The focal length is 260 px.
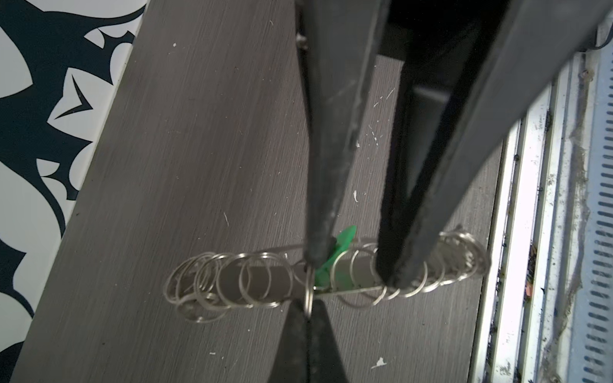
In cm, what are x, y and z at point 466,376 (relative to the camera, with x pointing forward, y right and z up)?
(33.3, 19.4, -20.8)

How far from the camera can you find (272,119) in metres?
0.434

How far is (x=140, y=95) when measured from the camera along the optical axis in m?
0.512

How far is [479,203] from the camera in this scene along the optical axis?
1.138ft

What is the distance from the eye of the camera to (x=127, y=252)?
470mm

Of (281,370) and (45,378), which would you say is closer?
(281,370)

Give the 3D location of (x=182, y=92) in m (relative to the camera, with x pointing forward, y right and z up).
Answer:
(0.486, -0.241, 0.182)

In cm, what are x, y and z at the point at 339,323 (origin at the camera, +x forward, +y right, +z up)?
(37.3, 4.6, -16.8)

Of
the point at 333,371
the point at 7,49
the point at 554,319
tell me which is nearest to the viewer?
the point at 333,371

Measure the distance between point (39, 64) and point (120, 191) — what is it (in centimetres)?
24.3

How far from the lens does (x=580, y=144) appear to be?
0.324m

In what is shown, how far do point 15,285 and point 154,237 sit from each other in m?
0.288

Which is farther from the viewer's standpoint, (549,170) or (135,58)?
(135,58)

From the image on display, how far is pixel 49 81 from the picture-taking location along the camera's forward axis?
0.454 m

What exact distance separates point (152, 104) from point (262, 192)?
0.299 m

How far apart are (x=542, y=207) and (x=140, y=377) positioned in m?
0.627

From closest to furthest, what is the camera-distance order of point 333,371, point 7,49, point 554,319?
1. point 333,371
2. point 554,319
3. point 7,49

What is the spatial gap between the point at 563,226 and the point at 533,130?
0.118m

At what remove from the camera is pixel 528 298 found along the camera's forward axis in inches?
12.77

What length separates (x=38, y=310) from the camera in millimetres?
503

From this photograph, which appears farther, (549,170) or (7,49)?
(7,49)

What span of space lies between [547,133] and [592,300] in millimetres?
191

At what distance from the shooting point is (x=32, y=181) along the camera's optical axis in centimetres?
47.2
